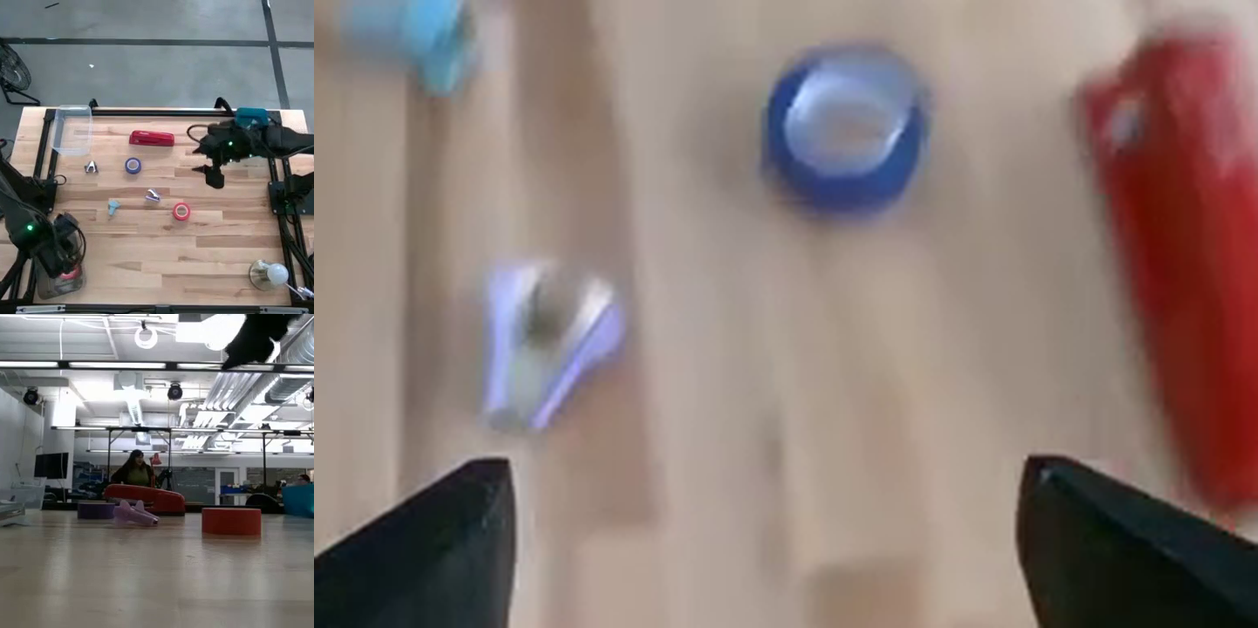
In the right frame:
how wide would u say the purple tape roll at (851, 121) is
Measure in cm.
roughly 6.1cm

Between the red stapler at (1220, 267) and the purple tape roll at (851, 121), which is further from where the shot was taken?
It would be the purple tape roll.

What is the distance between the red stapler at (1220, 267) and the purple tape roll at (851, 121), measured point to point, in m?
About 0.142m apart.

